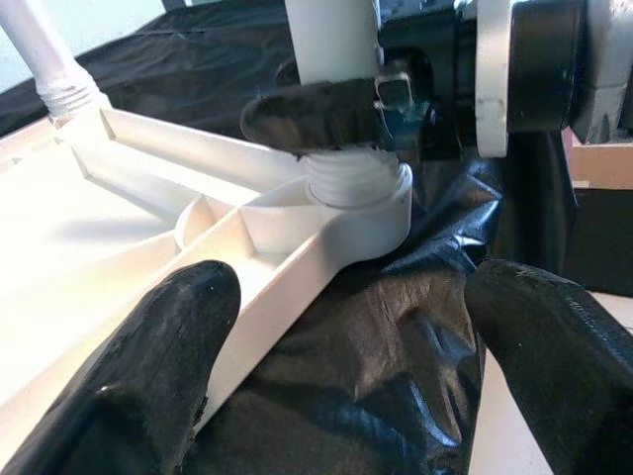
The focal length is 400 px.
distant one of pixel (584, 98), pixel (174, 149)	pixel (174, 149)
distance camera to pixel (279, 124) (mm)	173
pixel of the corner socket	(381, 226)
